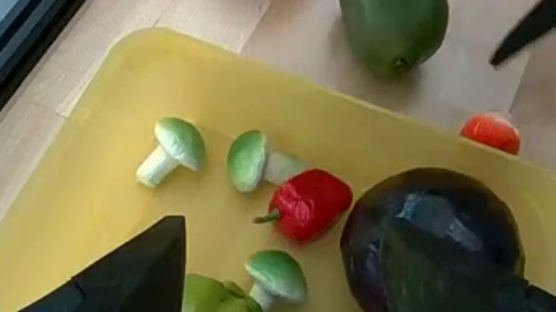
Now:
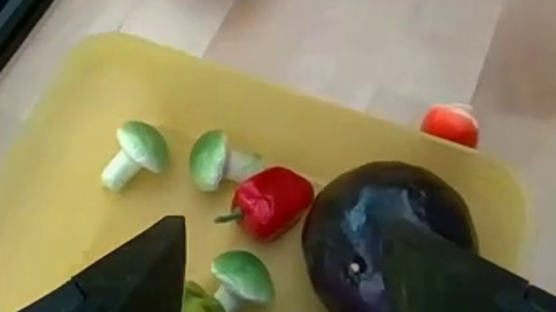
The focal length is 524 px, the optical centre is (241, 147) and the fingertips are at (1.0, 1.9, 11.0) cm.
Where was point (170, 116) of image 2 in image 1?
[209, 114]
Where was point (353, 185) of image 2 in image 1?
[394, 190]
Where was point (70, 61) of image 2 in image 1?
[109, 55]
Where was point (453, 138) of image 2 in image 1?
[494, 144]
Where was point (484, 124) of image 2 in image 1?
[525, 132]
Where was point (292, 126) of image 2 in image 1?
[333, 128]
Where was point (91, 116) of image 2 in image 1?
[129, 111]
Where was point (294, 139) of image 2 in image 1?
[333, 141]
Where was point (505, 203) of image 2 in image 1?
[547, 212]
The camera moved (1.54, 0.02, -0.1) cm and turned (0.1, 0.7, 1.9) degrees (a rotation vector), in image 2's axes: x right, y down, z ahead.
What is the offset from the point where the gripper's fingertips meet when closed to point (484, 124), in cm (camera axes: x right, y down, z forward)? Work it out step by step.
Same point in image 1: (525, 132)
Lens distortion: small
Without the rotation = (525, 132) rotated by (-0.1, -0.7, -1.9) degrees = (516, 124)
Shift in x = 516 - 484 = 32 px
Pixels from centre = 516 - 241 = 275 px
Depth = (focal length * move right - pixels from centre * move ahead) / shift = (524 * 1.54 - 275 * (-0.1)) / 32 = (806.96 - (-27.5)) / 32 = 834.46 / 32 = 26.1 cm
Right of the camera = (x - centre x) * depth / focal length = (484 - 241) * 26.1 / 524 = 12.1 cm
Down from the camera = (y - centre y) * depth / focal length = (124 - 147) * 26.1 / 524 = -1.1 cm
From the fingertips = (right, down, depth) - fingertips = (12.1, -1.1, 26.1) - (1.0, 1.9, 11.0) = (11.1, -3.0, 15.1) cm
Between the fingers? no
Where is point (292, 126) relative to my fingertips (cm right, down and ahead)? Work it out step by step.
Same point in image 1: (333, 128)
Lens distortion: small
Without the rotation = (333, 128) rotated by (-0.1, -0.7, -1.9) degrees = (326, 126)
Shift in x = 326 - 292 = 34 px
Pixels from centre = 326 - 241 = 85 px
Depth = (focal length * move right - pixels from centre * move ahead) / shift = (524 * 1.54 - 85 * (-0.1)) / 34 = (806.96 - (-8.5)) / 34 = 815.46 / 34 = 24.0 cm
Right of the camera = (x - centre x) * depth / focal length = (292 - 241) * 24.0 / 524 = 2.3 cm
Down from the camera = (y - centre y) * depth / focal length = (126 - 147) * 24.0 / 524 = -1.0 cm
From the fingertips = (right, down, depth) - fingertips = (2.3, -1.0, 24.0) - (1.0, 1.9, 11.0) = (1.3, -2.9, 13.0) cm
Between the fingers? no
